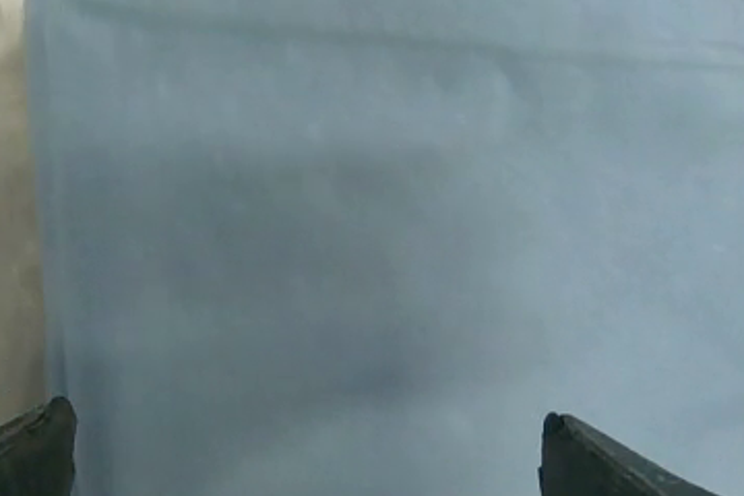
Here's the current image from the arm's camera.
the blue fabric at (x=445, y=135) lateral displacement (mm) ... right: 35
the blue fabric at (x=445, y=135) distance along gripper axis (mm) ... 107
